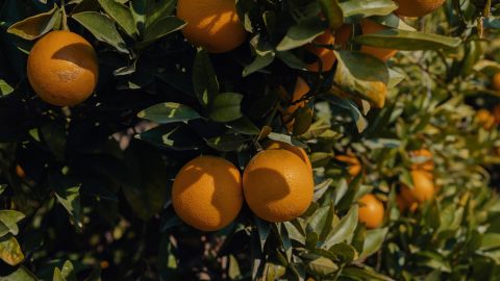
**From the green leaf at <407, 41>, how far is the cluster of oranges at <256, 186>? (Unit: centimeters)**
21.9 cm

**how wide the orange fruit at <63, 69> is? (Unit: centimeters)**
7.3 cm

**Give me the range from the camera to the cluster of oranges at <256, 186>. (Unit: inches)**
32.9 in

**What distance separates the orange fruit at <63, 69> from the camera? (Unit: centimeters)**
82.1 cm

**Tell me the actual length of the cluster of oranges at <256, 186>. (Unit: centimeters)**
15.1 cm

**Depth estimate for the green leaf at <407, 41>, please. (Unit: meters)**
0.753 m

